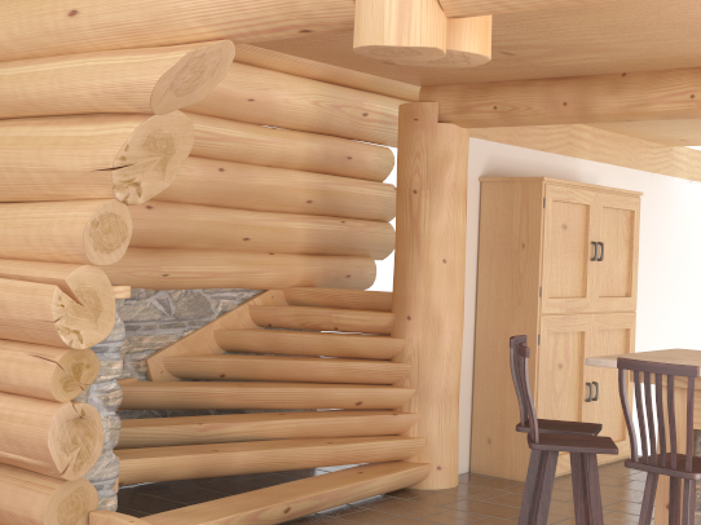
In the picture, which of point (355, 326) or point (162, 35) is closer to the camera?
point (162, 35)

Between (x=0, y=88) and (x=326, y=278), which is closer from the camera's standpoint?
(x=0, y=88)

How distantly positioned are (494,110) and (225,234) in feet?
7.31

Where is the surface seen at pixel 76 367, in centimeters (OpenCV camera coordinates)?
(-148, 57, 622)

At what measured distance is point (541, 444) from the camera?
5555mm

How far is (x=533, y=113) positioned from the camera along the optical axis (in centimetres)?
815

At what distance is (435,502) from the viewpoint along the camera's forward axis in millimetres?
8162

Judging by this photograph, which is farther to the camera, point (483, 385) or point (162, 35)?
point (483, 385)

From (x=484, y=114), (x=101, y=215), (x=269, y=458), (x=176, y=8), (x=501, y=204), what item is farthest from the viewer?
(x=501, y=204)

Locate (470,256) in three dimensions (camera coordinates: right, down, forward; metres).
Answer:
(0.97, -0.05, 9.28)

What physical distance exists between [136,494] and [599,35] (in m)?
4.39

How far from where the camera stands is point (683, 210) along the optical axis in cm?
1269

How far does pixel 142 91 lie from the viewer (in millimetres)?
5739

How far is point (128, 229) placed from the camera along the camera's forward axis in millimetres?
6261

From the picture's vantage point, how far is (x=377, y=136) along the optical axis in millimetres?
10232

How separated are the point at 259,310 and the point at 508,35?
11.2ft

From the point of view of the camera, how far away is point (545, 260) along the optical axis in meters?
9.02

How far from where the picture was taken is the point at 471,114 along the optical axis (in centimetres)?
847

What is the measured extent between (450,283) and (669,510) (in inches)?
141

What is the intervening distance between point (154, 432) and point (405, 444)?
1946 millimetres

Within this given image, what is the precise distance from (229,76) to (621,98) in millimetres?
2935

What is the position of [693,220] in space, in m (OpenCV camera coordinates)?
(3.88, -0.48, 12.93)

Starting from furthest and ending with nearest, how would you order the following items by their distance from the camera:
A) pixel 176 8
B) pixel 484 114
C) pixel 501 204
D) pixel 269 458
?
1. pixel 501 204
2. pixel 484 114
3. pixel 269 458
4. pixel 176 8
